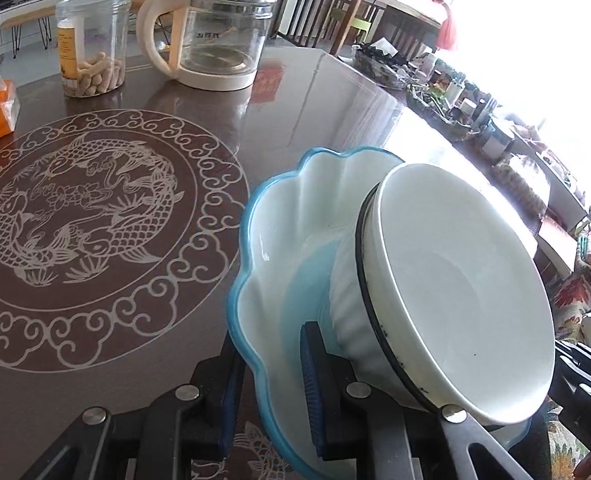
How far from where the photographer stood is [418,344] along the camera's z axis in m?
0.075

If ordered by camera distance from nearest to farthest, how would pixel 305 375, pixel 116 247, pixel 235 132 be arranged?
pixel 305 375 < pixel 116 247 < pixel 235 132

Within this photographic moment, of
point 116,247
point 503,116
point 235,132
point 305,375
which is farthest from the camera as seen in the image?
point 503,116

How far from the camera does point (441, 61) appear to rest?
0.931 metres

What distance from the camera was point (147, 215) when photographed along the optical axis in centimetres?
26.3

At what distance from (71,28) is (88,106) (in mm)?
123

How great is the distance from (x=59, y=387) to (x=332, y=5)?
234.8cm

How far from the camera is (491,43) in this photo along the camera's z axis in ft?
7.030

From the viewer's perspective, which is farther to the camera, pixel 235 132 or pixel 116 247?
pixel 235 132

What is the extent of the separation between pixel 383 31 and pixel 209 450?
365.2 centimetres

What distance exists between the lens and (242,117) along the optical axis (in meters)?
0.406

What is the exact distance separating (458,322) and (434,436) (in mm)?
71

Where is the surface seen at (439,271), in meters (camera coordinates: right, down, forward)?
(0.067, 0.014, 0.134)

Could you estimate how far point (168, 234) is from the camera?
0.259 m

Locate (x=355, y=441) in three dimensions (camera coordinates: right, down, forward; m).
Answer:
(0.016, 0.049, 0.064)

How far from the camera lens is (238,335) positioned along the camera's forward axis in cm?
8.6

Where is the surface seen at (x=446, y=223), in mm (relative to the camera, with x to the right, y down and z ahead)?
(72, -8, 137)

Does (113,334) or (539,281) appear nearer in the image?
(539,281)

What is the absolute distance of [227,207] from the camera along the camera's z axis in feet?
0.979

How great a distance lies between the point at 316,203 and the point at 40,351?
22.0cm

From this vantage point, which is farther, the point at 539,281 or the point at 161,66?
the point at 161,66

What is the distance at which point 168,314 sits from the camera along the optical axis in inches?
8.53

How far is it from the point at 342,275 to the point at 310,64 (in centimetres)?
66.8
